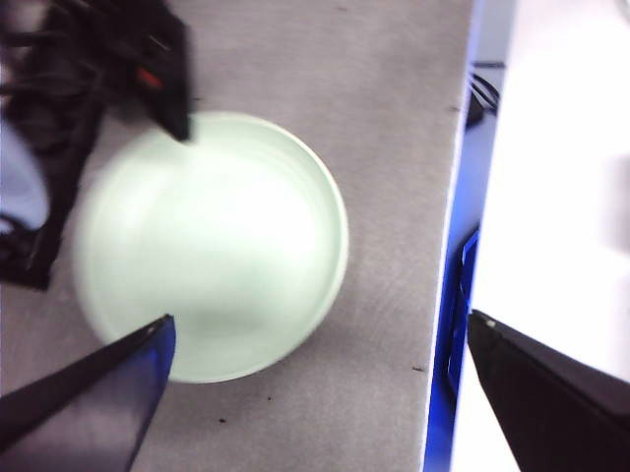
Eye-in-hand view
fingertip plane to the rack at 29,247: 281 millimetres
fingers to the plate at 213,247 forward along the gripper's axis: 222 millimetres
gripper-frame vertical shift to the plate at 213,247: down 60 millimetres
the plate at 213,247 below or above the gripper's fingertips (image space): above
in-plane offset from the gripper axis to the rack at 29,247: left 273 millimetres, down 84 millimetres
